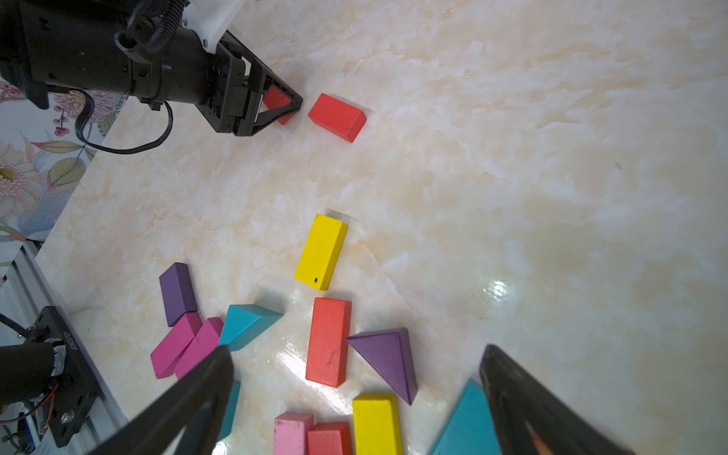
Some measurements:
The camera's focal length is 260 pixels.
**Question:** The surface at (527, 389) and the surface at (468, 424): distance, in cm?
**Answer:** Approximately 11.8 cm

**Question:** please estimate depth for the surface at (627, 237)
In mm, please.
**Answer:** Approximately 167 mm

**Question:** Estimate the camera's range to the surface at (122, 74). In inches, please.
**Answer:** Approximately 7.0 in

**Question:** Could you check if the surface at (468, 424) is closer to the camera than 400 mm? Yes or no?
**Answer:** Yes

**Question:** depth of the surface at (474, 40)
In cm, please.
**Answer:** Approximately 25.0 cm

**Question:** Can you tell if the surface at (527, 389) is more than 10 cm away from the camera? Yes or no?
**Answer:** No

